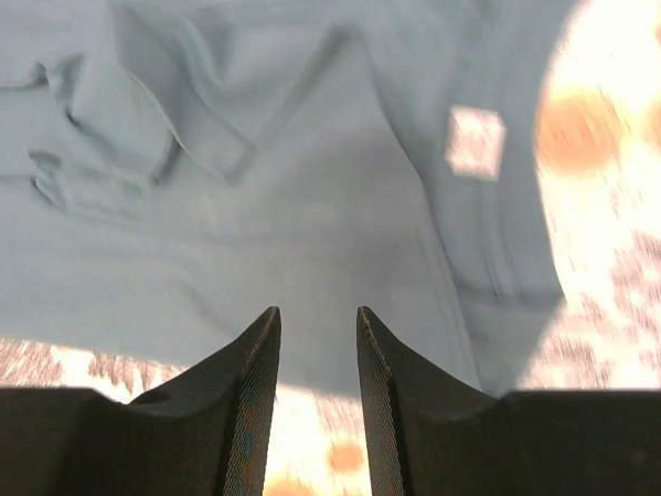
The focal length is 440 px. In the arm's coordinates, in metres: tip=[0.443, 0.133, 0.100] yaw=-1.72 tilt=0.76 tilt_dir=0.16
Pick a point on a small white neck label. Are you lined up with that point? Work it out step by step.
Small white neck label: pixel (477, 129)
Going straight down, the gripper lands at: (364, 272)
Offset right in the picture ≈ 0.053 m
Offset up in the picture ≈ 0.072 m
Picture right, in the arm's axes = (cos(yaw), sin(yaw)) = (cos(-1.72), sin(-1.72)) = (-0.149, -0.989)
Picture up, in the arm's axes = (-sin(yaw), cos(yaw)) = (0.989, -0.149)
Move = offset right * picture right + offset up * picture up = 0.053 * (-0.149, -0.989) + 0.072 * (0.989, -0.149) = (0.063, -0.063) m
New position = tip + move = (0.443, 0.133) + (0.063, -0.063) = (0.506, 0.070) m
Length of the move = sqrt(0.063^2 + (-0.063)^2) = 0.089 m
Lined up (within 0.02 m)? 0.089 >= 0.02, so no
